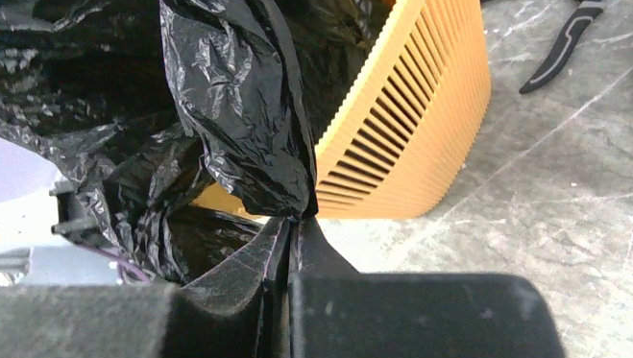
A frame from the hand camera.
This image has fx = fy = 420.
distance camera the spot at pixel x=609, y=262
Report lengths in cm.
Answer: 35.7
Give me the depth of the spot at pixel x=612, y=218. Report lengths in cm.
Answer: 36.1
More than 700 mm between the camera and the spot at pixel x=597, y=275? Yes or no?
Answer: No.
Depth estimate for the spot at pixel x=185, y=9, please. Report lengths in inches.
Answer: 4.4
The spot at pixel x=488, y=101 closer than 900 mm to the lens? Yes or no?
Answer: Yes.
